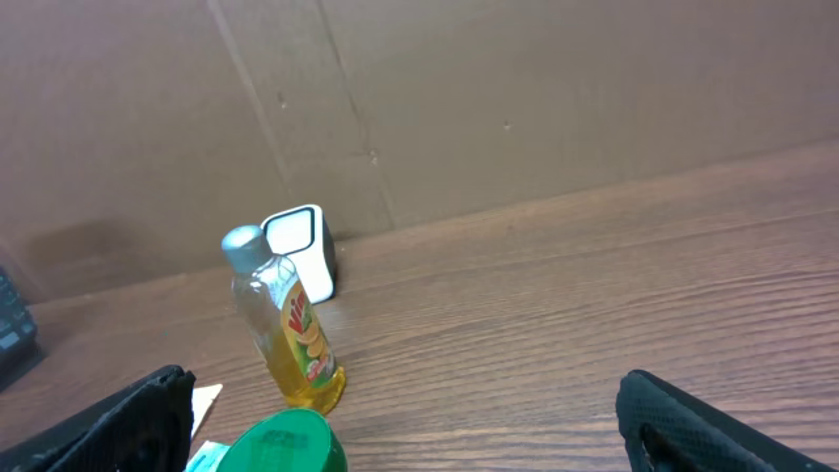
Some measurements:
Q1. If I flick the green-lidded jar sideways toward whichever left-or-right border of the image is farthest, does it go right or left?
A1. right

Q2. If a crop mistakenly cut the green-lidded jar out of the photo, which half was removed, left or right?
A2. left

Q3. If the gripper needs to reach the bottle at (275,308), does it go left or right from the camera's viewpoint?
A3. left

